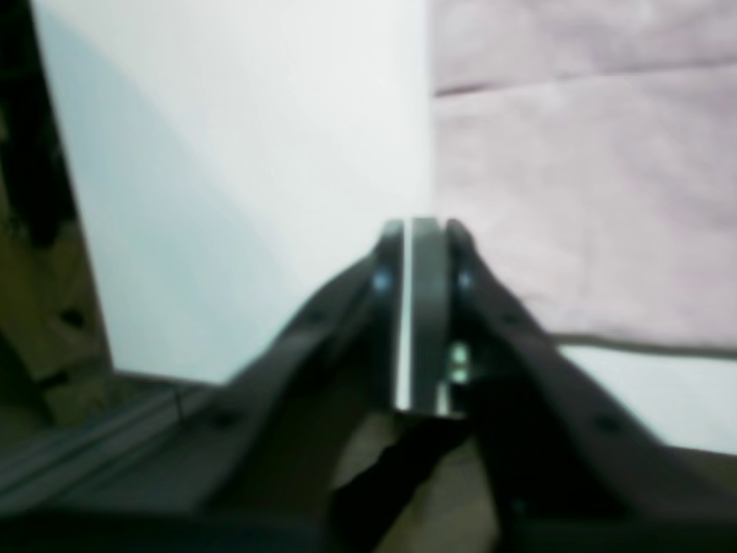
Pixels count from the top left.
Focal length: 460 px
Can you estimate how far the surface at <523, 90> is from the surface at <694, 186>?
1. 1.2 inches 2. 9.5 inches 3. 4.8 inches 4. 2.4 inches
4
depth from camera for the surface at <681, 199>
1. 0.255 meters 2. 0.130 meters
2
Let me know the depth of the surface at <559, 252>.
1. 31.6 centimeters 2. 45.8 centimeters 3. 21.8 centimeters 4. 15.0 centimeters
4
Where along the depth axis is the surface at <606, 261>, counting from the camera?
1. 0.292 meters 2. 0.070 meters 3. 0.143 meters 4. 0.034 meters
3
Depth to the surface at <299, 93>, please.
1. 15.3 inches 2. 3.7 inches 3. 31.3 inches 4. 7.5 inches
4
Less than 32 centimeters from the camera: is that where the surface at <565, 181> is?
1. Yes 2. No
1
